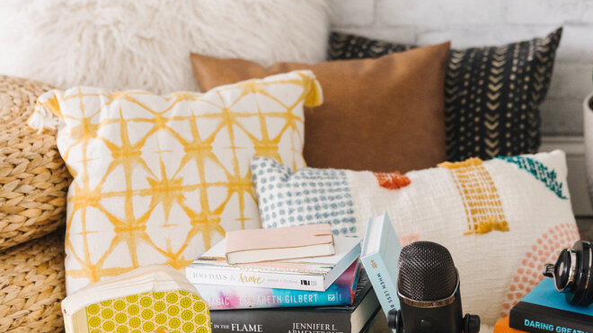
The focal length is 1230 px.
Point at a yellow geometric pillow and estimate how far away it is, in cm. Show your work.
Position in the image: (167, 166)
Edge pixels: (68, 211), (320, 99)
Size in pixels = sqrt((320 - 68)**2 + (211 - 99)**2) = 276 px
Real size ~ 41.6 cm
Depth = focal length * real size / size in pixels = 1230 * 41.6 / 276 = 185.4 cm
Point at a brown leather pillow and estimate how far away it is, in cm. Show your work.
Position in the image: (361, 108)
Edge pixels: (195, 75), (443, 123)
Size in pixels = sqrt((443 - 195)**2 + (123 - 75)**2) = 253 px
Real size ~ 43.0 cm
Depth = focal length * real size / size in pixels = 1230 * 43.0 / 253 = 209.1 cm
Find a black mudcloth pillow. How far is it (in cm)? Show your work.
Position in the image: (481, 92)
Edge pixels: (330, 47), (536, 109)
Size in pixels = sqrt((536 - 330)**2 + (109 - 47)**2) = 215 px
Real size ~ 38.5 cm
Depth = focal length * real size / size in pixels = 1230 * 38.5 / 215 = 220.3 cm
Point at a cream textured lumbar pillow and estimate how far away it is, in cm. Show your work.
Position in the image: (443, 212)
Edge pixels: (255, 187), (576, 235)
Size in pixels = sqrt((576 - 255)**2 + (235 - 187)**2) = 325 px
Real size ~ 48.1 cm
Depth = focal length * real size / size in pixels = 1230 * 48.1 / 325 = 182.0 cm
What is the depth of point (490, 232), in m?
1.817
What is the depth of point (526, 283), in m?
1.818
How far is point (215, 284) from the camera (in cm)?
164.1
